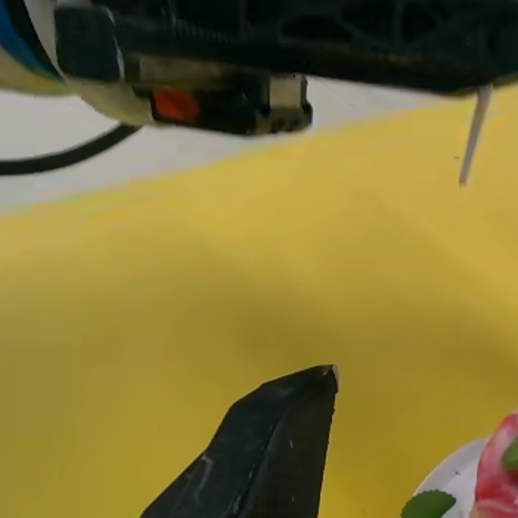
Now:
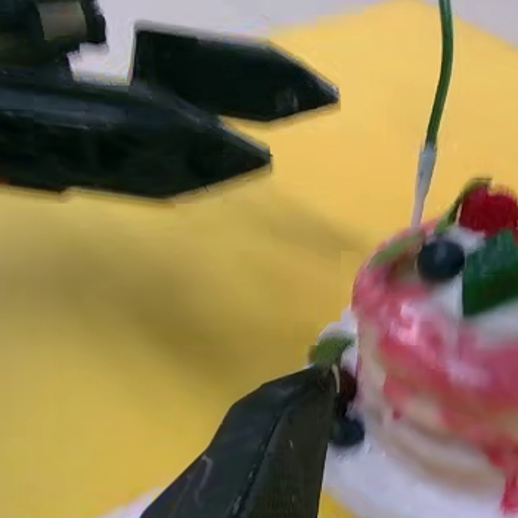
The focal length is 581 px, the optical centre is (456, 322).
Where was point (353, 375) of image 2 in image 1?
out of view
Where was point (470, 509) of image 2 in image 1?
out of view
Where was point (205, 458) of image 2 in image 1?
on the gripper
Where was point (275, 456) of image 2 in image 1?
on the gripper
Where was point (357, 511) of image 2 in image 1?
out of view
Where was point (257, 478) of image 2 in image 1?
on the gripper
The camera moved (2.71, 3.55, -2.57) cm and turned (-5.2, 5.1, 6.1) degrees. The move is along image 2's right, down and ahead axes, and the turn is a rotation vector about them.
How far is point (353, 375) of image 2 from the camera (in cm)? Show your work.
Same point in image 1: out of view, so can't triangulate
Estimated depth ~ 20.7 cm
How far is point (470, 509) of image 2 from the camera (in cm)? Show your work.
Same point in image 1: out of view, so can't triangulate
Estimated depth ~ 18.7 cm
